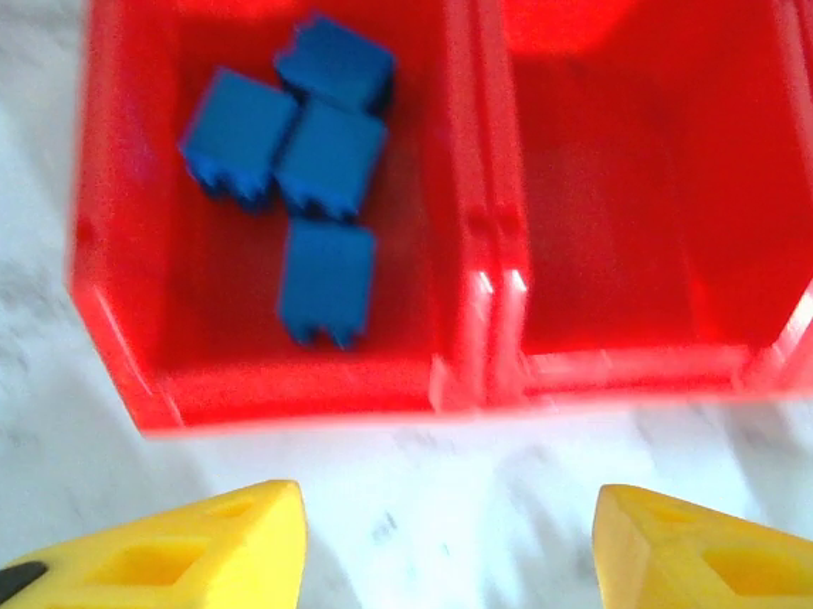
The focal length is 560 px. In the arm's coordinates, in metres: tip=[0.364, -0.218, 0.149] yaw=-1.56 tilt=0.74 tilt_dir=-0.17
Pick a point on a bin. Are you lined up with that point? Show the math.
Bin: pixel (121, 286)
Where the gripper would land, going straight down: (398, 477)
Offset right in the picture ~ -0.087 m
Offset up in the picture ~ 0.056 m
Picture right, in the arm's axes = (cos(yaw), sin(yaw)) = (cos(-1.56), sin(-1.56)) = (0.011, -1.000)
Picture up, in the arm's axes = (-sin(yaw), cos(yaw)) = (1.000, 0.011)
Move = offset right * picture right + offset up * picture up = -0.087 * (0.011, -1.000) + 0.056 * (1.000, 0.011) = (0.055, 0.088) m
Target = tip + move = (0.364, -0.218) + (0.055, 0.088) = (0.419, -0.130) m
Length of the move = sqrt(0.055**2 + 0.088**2) = 0.104 m
Lined up (within 0.02 m)? 0.104 >= 0.02, so no
